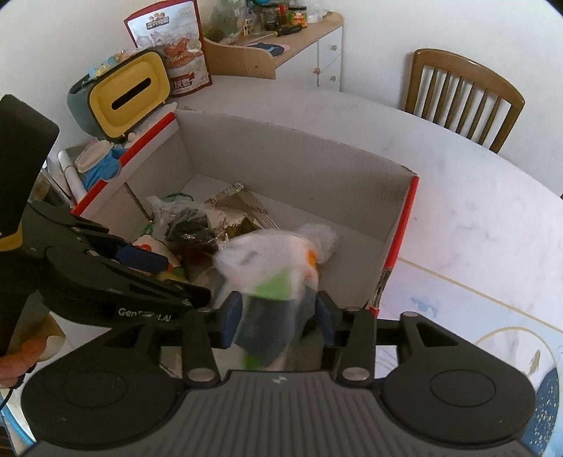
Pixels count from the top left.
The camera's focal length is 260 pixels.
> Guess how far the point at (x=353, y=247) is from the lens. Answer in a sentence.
From the viewpoint of this photo, the point at (x=353, y=247) is 10.9 inches away.
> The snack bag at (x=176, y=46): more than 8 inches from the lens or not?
yes
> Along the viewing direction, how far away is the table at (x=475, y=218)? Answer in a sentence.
In camera coordinates, the table at (x=475, y=218) has a depth of 11.2 inches.
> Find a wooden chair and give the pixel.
(x=461, y=95)
